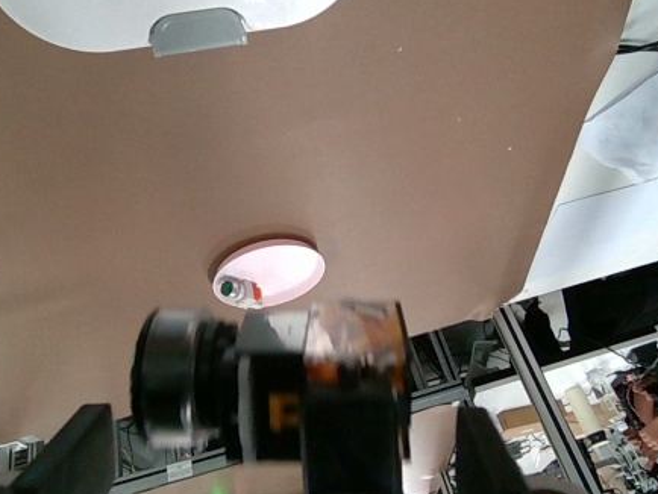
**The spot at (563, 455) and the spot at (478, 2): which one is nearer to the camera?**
the spot at (478, 2)

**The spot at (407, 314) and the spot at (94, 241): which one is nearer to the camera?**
the spot at (94, 241)

